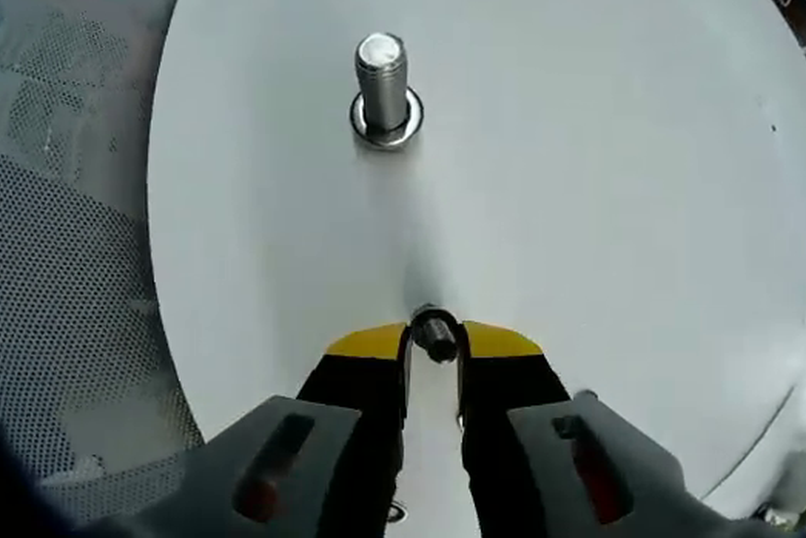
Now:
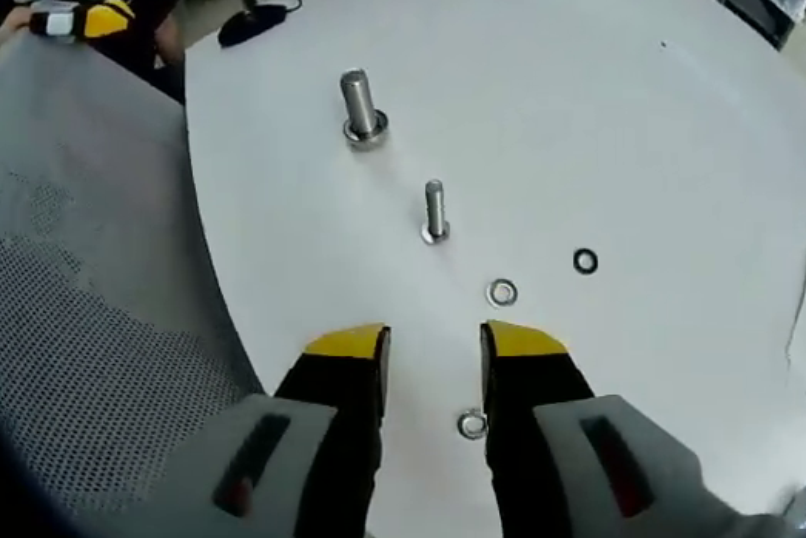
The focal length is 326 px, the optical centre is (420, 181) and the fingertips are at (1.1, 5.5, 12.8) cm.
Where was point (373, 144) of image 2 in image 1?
[392, 148]
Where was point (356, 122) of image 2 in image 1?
[373, 110]
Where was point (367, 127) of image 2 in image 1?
[388, 122]
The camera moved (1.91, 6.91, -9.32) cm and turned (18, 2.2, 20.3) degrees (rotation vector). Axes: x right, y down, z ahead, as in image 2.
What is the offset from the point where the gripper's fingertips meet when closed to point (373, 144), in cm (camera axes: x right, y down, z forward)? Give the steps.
Match in image 1: (392, 148)
Lens distortion: small
With the camera's turn undone = (392, 148) rotated by (-18, -2.2, -20.3) degrees = (387, 264)
Shift in y = 264 - 144 = 120 px
Pixels from centre = 264 - 181 = 83 px
Depth = (focal length * move down - pixels from centre * move ahead) / shift = (326 * 6.91 - 83 * (-9.32)) / 120 = (2252.66 - (-773.56)) / 120 = 3026.22 / 120 = 25.2 cm
Right of the camera = (x - centre x) * depth / focal length = (373 - 420) * 25.2 / 326 = -3.6 cm
Down from the camera = (y - centre y) * depth / focal length = (144 - 181) * 25.2 / 326 = -2.9 cm
From the fingertips = (right, down, depth) - fingertips = (-3.6, -2.9, 25.2) - (1.1, 5.5, 12.8) = (-4.7, -8.4, 12.4) cm
Between the fingers? no
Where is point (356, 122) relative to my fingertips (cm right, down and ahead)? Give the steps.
Match in image 1: (373, 110)
Lens distortion: small
With the camera's turn undone = (373, 110) rotated by (-18, -2.2, -20.3) degrees = (357, 234)
Shift in y = 234 - 122 = 112 px
Pixels from centre = 234 - 181 = 53 px
Depth = (focal length * move down - pixels from centre * move ahead) / shift = (326 * 6.91 - 53 * (-9.32)) / 112 = (2252.66 - (-493.96)) / 112 = 2746.62 / 112 = 24.5 cm
Right of the camera ≈ -4.9 cm
Down from the camera ≈ -4.6 cm
From the fingertips = (right, down, depth) - fingertips = (-4.9, -4.6, 24.5) - (1.1, 5.5, 12.8) = (-6.0, -10.1, 11.7) cm
Between the fingers? no
